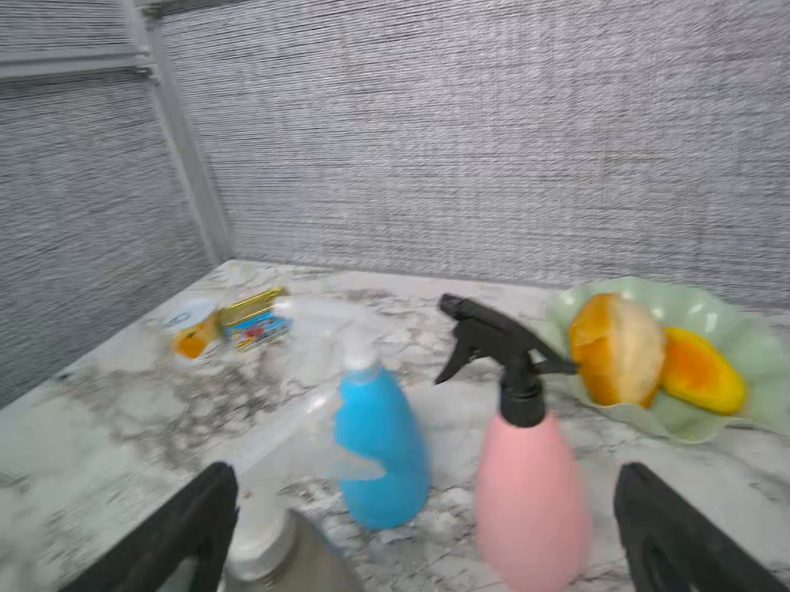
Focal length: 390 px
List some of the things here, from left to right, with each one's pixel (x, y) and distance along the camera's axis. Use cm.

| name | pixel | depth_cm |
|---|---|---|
| orange white cup | [194, 330] | 53.9 |
| yellow blue tin can | [248, 322] | 56.9 |
| yellow mango | [693, 372] | 39.1 |

